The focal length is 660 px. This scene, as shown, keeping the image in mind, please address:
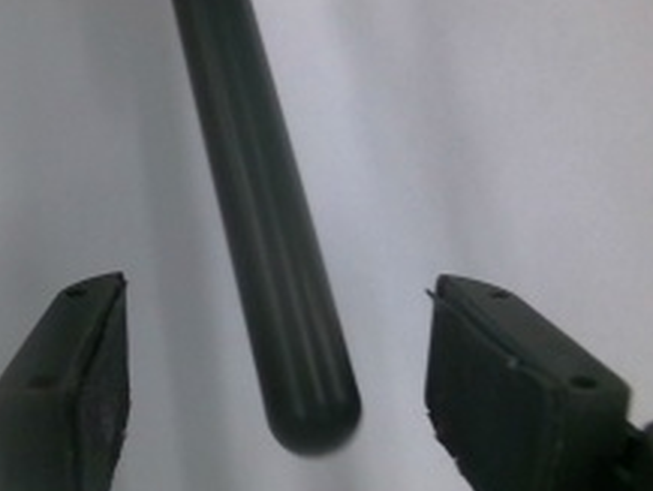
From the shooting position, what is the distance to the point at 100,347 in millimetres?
78

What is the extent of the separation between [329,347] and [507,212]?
0.11m

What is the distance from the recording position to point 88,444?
6.9cm

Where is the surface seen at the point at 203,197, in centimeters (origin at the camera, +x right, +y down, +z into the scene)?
(-3.4, -1.3, 17.5)

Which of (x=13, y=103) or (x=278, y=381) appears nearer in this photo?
(x=278, y=381)

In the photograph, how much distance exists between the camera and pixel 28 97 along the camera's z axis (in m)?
0.18

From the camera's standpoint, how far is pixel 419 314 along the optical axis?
0.565 ft

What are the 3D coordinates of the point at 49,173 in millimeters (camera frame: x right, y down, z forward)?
(-77, -20, 173)

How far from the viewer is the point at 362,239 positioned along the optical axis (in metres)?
0.17

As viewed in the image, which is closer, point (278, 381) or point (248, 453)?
point (278, 381)

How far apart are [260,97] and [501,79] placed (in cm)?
10.9

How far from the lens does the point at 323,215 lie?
0.18 metres

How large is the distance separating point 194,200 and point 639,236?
0.11m

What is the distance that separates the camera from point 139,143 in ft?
0.58

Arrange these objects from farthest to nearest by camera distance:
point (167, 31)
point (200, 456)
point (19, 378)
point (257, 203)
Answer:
point (167, 31), point (200, 456), point (257, 203), point (19, 378)

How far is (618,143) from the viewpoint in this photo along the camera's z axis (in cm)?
18.3

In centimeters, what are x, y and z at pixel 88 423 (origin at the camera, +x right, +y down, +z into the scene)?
(-2.6, 2.0, 6.9)

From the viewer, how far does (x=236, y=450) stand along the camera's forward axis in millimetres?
163

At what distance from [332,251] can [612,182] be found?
0.07 m

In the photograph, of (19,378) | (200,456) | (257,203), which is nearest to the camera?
(19,378)

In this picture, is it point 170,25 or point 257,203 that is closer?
point 257,203

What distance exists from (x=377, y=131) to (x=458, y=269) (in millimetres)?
42

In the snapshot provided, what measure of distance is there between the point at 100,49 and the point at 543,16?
0.12m
